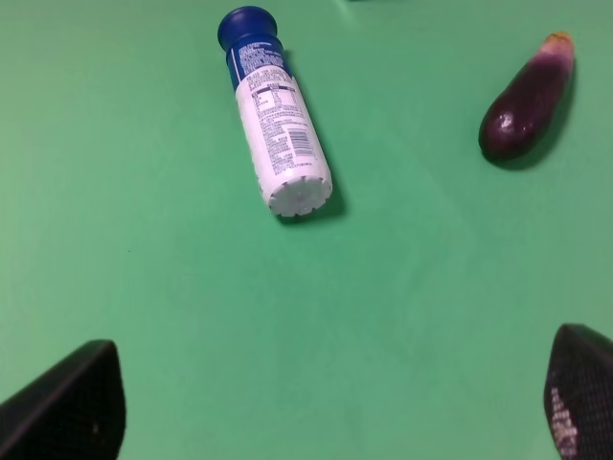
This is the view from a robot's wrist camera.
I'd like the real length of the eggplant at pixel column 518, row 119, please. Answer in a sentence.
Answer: Measured end to end, the eggplant at pixel column 518, row 119 is approximately 10.5 centimetres.
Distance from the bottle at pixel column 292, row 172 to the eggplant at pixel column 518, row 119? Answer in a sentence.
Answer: The eggplant at pixel column 518, row 119 and the bottle at pixel column 292, row 172 are 15.9 centimetres apart.
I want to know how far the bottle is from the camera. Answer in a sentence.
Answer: Along the camera's viewing axis, the bottle is 36.0 centimetres out.
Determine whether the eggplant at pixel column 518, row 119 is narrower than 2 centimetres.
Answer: No.
